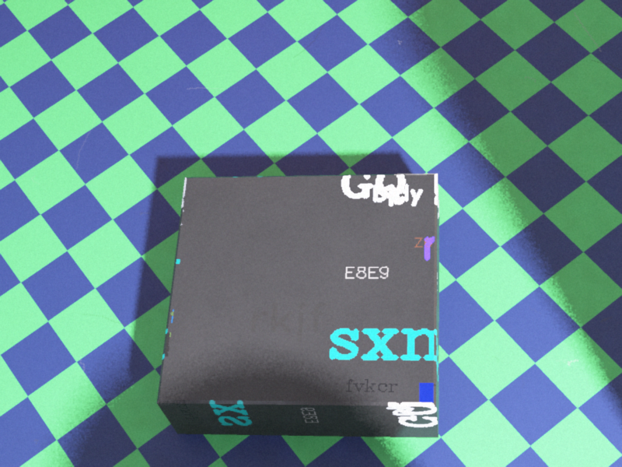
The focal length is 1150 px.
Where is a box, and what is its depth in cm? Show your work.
Pixel: (305, 307)
Opposite edges: (170, 302), (439, 305)
Apparent size = sqrt((439 - 170)^2 + (305 - 302)^2) = 269 px
True size ≈ 8.2 cm
Distance from the camera = focal length * true size / apparent size = 1150 * 8.2 / 269 = 35.1 cm
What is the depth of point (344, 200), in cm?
36.4
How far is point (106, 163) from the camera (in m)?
0.42
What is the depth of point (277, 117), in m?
0.42
